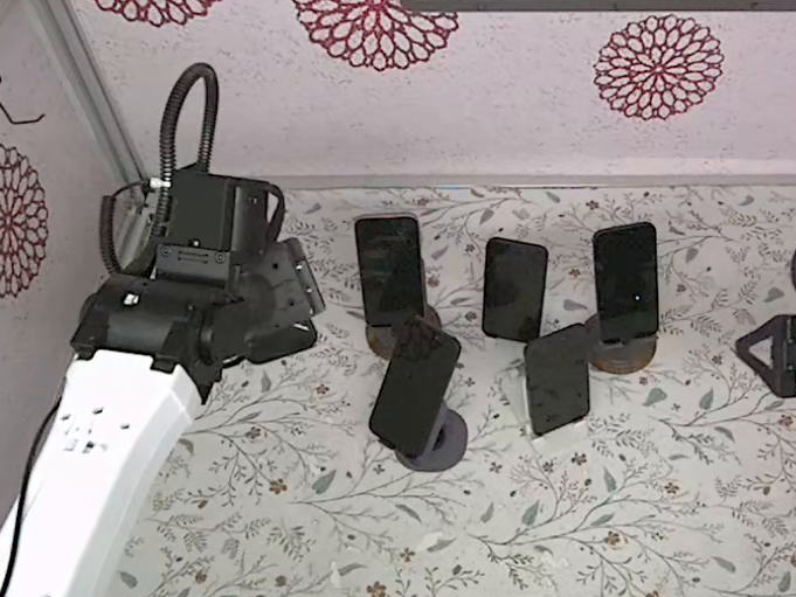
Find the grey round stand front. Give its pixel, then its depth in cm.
(448, 439), 98.4 cm
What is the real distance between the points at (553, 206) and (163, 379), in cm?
78.2
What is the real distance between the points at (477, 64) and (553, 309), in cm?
33.4
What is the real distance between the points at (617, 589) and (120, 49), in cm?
88.4
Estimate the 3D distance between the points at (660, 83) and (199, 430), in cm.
73.1
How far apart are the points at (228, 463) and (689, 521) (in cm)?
50.7
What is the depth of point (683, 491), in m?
0.94
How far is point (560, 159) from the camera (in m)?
1.26
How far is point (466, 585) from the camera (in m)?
0.88
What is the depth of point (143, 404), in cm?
47.8
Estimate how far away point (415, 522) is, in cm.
92.3
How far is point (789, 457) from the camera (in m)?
0.97
